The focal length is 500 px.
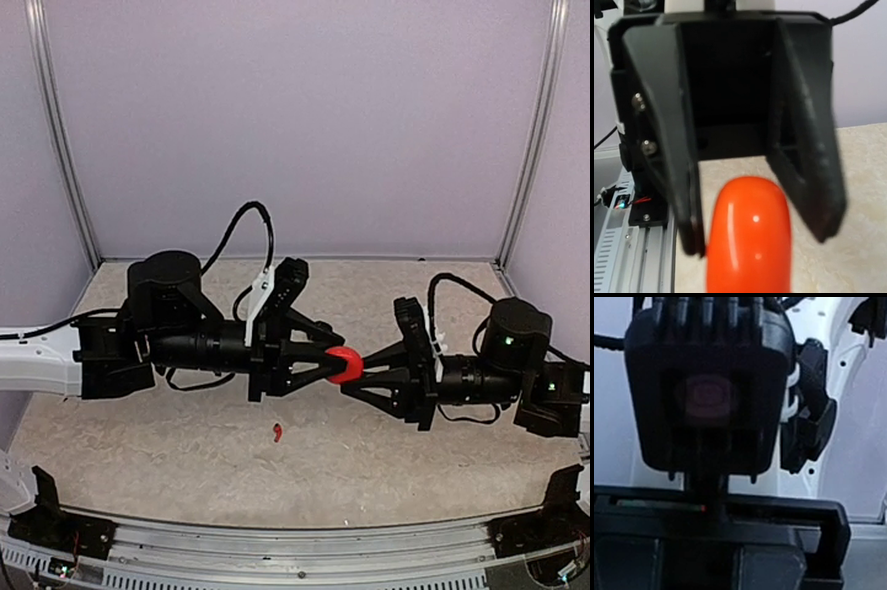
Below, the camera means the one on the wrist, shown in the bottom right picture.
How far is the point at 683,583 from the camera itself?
0.154m

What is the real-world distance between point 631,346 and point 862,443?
65.2 cm

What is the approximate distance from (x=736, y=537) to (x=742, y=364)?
64mm

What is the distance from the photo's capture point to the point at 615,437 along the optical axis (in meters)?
0.658

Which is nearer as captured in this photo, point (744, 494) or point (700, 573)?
point (700, 573)

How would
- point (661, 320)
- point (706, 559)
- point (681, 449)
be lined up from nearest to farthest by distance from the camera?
point (661, 320) < point (681, 449) < point (706, 559)

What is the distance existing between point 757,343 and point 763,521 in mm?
81

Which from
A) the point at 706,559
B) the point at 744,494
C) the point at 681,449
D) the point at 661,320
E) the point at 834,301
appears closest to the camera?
the point at 661,320

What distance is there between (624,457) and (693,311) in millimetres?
590

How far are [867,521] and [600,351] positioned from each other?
476 millimetres

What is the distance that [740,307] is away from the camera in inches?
4.14

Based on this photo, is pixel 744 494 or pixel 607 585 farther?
pixel 744 494

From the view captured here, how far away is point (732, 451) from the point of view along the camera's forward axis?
0.128 m

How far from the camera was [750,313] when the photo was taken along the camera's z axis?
4.06 inches

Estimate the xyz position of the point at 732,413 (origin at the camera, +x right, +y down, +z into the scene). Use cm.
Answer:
(-0.2, -0.7, 11.7)

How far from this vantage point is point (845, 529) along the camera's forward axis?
0.551 feet

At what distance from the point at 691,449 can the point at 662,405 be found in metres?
0.017

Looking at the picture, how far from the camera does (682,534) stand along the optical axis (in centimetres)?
14.9

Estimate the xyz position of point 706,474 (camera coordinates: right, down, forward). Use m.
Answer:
(-0.009, 0.008, 0.135)

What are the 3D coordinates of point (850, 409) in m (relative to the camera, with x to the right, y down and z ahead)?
(0.156, -0.049, 0.696)

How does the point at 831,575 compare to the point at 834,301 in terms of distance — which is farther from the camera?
the point at 834,301

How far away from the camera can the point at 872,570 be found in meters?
0.656

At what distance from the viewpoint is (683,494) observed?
16.8 centimetres
